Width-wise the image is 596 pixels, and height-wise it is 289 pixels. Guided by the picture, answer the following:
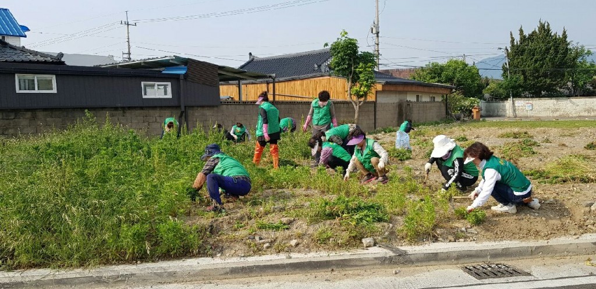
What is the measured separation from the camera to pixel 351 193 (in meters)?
6.56

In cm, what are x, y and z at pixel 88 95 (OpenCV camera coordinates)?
(-584, -138, 1284)

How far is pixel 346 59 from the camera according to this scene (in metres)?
19.9

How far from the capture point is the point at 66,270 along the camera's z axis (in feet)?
14.0

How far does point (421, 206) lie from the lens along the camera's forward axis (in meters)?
5.52

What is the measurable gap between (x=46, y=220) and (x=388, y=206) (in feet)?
12.4

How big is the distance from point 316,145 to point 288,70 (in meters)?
23.8

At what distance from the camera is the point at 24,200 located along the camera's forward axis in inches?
183

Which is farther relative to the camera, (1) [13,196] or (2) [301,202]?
(2) [301,202]

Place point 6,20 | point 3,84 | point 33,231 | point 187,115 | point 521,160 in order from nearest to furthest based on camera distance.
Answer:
point 33,231
point 521,160
point 3,84
point 187,115
point 6,20

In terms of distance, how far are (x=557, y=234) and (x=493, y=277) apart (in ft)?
4.48

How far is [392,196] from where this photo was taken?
231 inches

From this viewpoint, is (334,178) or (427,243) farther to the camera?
(334,178)

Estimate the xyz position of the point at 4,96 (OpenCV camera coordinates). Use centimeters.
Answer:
(-730, -119, 1146)

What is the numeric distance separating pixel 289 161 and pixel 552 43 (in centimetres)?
4154

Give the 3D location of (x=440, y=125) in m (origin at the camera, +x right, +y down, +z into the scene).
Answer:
(7.25, -0.95, 23.39)

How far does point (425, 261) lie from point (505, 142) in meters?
9.22

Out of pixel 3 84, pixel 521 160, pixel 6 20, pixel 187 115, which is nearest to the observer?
pixel 521 160

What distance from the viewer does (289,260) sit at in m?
4.50

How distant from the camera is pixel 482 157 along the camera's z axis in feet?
17.8

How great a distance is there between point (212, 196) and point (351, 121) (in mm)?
15402

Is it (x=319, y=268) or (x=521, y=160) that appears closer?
(x=319, y=268)

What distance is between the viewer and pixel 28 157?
6945mm
